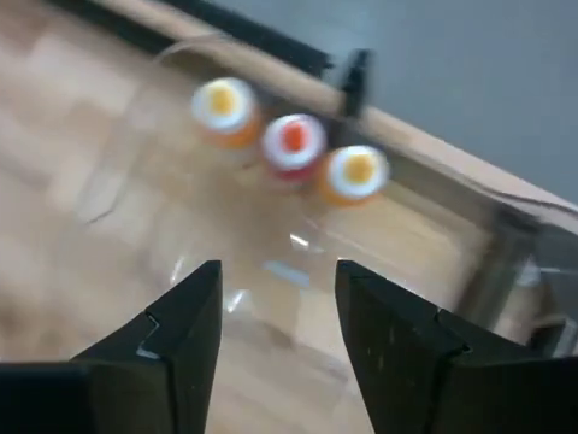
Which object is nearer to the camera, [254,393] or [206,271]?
[206,271]

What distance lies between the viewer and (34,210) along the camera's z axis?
292mm

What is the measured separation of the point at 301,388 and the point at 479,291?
0.481 ft

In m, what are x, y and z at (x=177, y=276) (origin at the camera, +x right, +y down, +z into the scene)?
(-0.086, 0.046, 0.295)

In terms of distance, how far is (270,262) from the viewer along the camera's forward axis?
0.983 ft

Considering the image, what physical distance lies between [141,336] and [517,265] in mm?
292

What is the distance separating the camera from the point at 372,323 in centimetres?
8.9

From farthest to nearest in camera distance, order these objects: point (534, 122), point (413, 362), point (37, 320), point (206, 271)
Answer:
point (534, 122), point (37, 320), point (206, 271), point (413, 362)

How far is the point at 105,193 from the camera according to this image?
295 millimetres

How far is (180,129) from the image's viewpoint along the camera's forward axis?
0.30 m

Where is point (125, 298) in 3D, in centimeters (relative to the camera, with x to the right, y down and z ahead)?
(-12.6, 6.3, 29.0)

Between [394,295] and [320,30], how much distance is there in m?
0.31

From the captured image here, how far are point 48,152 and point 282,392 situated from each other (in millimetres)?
261

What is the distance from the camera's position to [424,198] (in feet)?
1.01

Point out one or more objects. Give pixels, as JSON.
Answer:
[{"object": "clear bin", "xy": [314, 268]}]

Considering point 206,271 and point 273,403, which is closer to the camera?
point 206,271

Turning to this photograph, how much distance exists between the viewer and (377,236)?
1.002 feet

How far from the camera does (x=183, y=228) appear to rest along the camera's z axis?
297 mm
